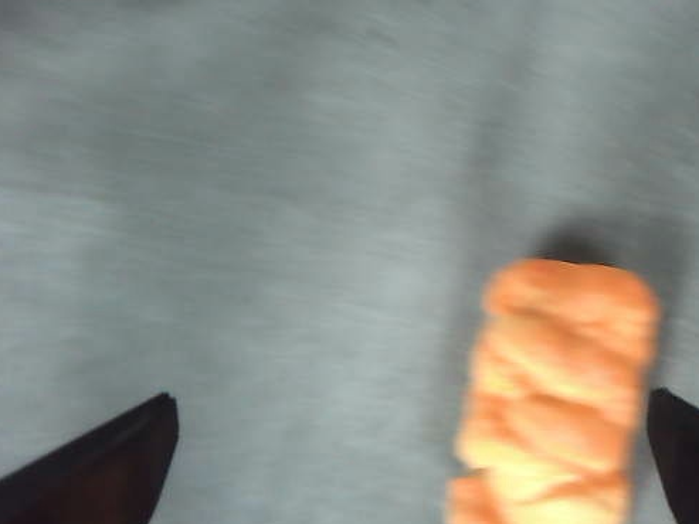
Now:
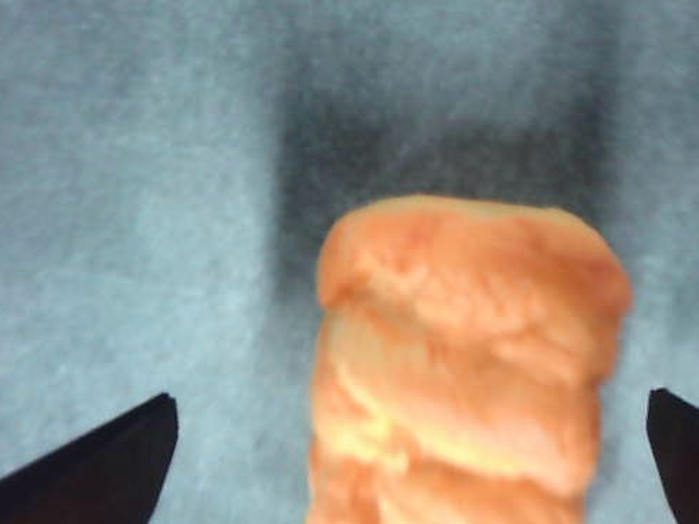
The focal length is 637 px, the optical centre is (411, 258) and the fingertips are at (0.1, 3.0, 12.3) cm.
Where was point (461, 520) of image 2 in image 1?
[552, 420]
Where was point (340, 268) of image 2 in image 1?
[500, 290]
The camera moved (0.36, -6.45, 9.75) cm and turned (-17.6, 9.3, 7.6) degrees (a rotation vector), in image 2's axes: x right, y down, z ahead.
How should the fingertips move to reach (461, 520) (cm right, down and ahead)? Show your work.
Same point in image 1: (552, 420)
Lens distortion: small
With the camera's turn undone = (552, 420) rotated by (17.6, -9.3, -7.6) degrees = (450, 207)
Disparity in y = 207 - 520 = -313 px
Pixels from centre = 207 - 258 = -51 px
Depth = (focal length * move down - pixels from centre * move ahead) / disparity = (637 * (-6.45) - (-51) * 9.75) / (-313) = (-4108.65 - (-497.25)) / (-313) = -3611.4 / (-313) = 11.5 cm
Right of the camera = (x - centre x) * depth / focal length = (461 - 411) * 11.5 / 637 = 0.9 cm
Down from the camera = (y - centre y) * depth / focal length = (520 - 258) * 11.5 / 637 = 4.7 cm
From the fingertips = (right, down, depth) - fingertips = (0.9, 4.7, 11.5) - (0.1, 3.0, 12.3) = (0.8, 1.7, -0.8) cm
Between the fingers? maybe
